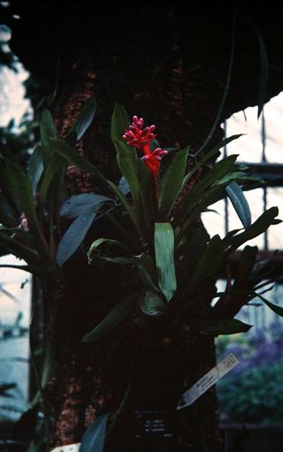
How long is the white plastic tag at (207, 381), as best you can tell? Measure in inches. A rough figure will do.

6 in

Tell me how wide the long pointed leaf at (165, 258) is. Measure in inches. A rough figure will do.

1 in

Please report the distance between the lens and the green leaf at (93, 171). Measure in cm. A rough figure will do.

143 cm

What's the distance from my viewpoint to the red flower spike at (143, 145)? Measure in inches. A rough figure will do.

51 in

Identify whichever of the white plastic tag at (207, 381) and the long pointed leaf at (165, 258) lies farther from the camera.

The white plastic tag

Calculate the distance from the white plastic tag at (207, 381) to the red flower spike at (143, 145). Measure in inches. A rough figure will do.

18 in

